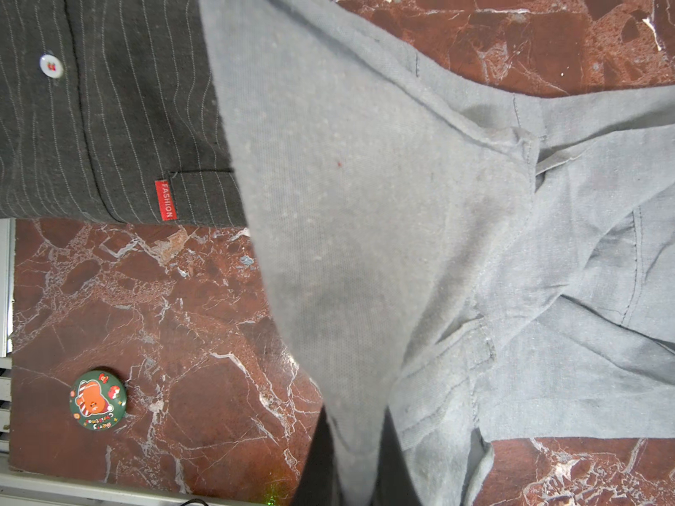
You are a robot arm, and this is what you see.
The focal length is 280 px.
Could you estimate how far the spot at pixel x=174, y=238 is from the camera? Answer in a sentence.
The depth of the spot at pixel x=174, y=238 is 25.5 centimetres.
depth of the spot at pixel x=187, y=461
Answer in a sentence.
The spot at pixel x=187, y=461 lies at roughly 27.1 centimetres from the camera.
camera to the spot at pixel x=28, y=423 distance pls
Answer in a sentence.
The spot at pixel x=28, y=423 is at a depth of 28.2 centimetres.
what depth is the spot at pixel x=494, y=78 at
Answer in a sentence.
From the viewpoint of this photo, the spot at pixel x=494, y=78 is 21.9 centimetres away.
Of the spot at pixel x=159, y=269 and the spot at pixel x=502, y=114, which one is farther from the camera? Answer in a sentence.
Comparing the spot at pixel x=159, y=269 and the spot at pixel x=502, y=114, the more distant object is the spot at pixel x=159, y=269.
